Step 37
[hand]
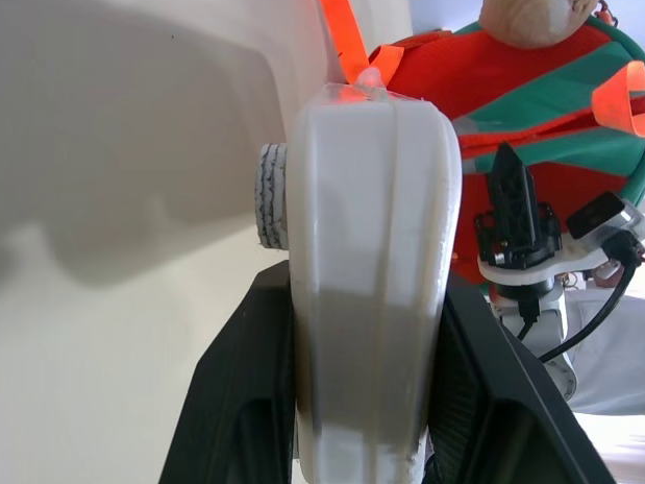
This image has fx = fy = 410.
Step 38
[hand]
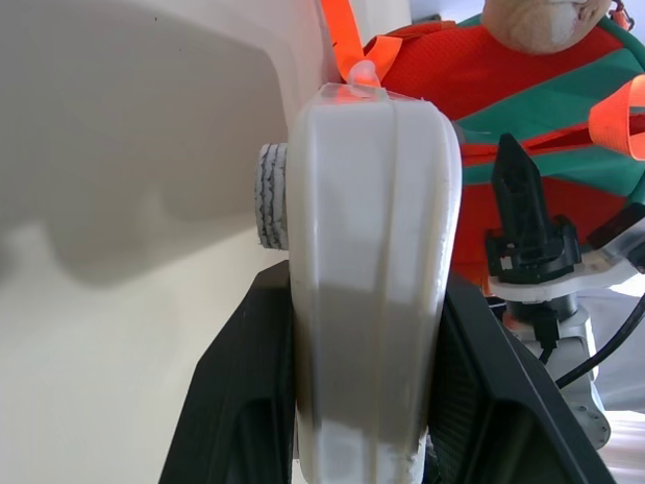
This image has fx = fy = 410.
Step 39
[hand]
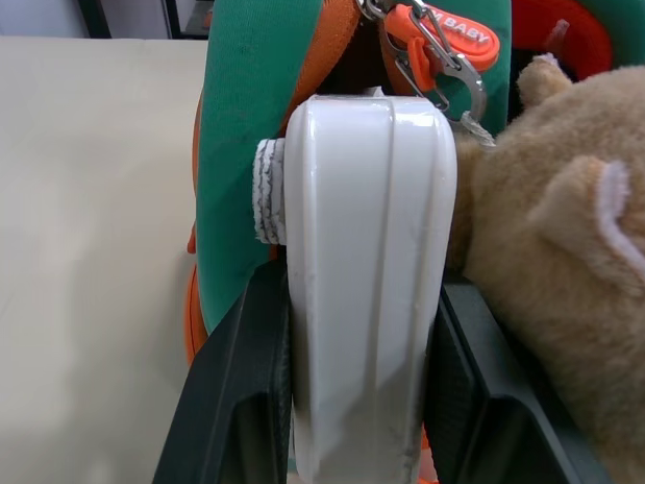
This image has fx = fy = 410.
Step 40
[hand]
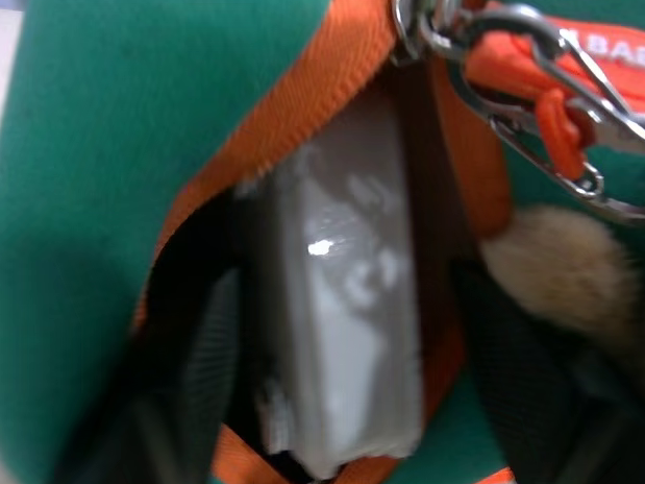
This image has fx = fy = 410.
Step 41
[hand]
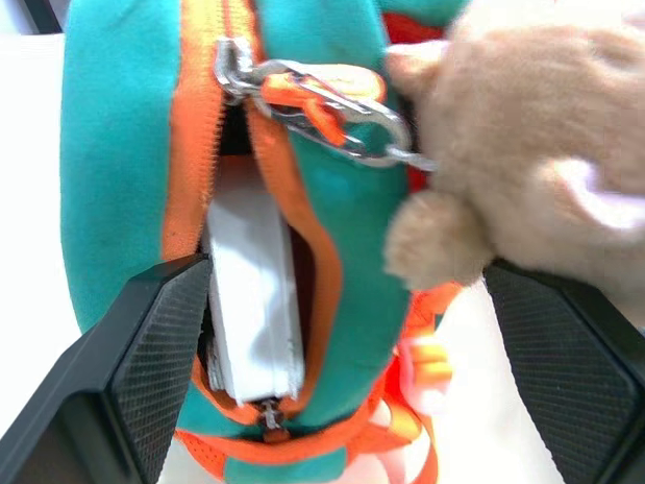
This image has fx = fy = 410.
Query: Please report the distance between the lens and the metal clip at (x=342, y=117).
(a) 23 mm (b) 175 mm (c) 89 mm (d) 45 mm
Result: (c) 89 mm
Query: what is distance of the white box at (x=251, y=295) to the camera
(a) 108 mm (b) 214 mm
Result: (a) 108 mm
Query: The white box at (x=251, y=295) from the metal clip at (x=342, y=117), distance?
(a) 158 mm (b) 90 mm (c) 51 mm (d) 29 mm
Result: (c) 51 mm
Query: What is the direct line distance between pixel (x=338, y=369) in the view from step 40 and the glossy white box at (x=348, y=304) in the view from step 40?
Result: 13 mm
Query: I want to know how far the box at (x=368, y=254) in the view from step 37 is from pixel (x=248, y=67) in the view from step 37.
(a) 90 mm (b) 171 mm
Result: (b) 171 mm
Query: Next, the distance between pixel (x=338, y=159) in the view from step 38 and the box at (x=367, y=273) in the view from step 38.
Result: 18 mm
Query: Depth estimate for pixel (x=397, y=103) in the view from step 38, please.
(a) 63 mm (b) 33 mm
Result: (a) 63 mm
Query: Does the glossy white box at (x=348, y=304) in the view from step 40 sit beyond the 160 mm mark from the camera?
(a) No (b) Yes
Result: (a) No
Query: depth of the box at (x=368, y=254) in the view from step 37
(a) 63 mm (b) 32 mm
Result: (a) 63 mm
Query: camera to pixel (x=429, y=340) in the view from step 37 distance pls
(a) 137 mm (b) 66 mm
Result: (b) 66 mm
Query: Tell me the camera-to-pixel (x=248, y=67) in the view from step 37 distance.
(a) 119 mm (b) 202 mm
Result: (b) 202 mm
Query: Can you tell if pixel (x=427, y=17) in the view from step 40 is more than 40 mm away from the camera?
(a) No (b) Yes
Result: (b) Yes
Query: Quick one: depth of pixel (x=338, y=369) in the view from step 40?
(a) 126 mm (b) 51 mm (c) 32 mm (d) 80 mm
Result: (d) 80 mm
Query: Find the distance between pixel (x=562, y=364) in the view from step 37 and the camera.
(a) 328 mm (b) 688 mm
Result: (a) 328 mm
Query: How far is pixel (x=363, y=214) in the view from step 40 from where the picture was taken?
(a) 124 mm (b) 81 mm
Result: (b) 81 mm
